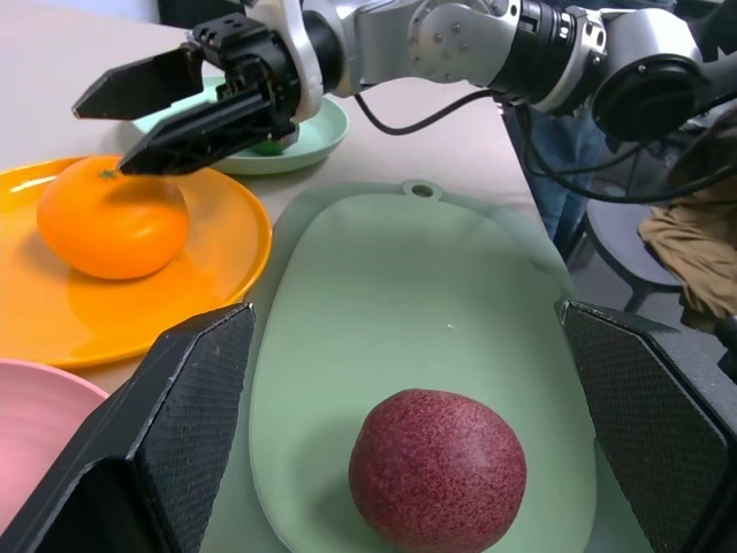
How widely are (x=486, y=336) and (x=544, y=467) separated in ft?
0.269

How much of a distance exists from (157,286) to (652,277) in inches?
37.55

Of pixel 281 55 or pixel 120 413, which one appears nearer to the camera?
pixel 120 413

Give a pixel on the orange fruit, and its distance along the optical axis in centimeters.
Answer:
(113, 219), 23.3 centimeters

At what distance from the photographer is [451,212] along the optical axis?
14.69 inches

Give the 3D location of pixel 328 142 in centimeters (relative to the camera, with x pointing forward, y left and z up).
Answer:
(42.9, 3.7, 12.8)

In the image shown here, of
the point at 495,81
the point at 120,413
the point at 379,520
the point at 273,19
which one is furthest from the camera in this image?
the point at 495,81

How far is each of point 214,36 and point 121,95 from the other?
65 mm

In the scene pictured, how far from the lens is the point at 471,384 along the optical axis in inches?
9.55

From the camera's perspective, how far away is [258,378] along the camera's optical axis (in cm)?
22.7

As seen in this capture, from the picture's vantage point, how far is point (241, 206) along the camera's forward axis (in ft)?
1.029

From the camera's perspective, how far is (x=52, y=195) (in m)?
0.234

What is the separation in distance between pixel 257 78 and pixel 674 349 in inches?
9.09

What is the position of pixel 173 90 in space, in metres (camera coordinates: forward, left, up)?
(0.274, 0.118, 0.114)

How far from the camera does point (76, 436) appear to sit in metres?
0.060

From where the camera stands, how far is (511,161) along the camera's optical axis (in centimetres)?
47.7

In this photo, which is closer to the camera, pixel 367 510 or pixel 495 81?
pixel 367 510

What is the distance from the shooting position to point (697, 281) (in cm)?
90.2
